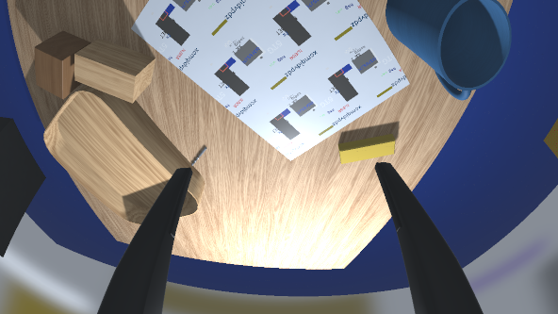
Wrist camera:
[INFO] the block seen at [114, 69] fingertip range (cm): 23.1
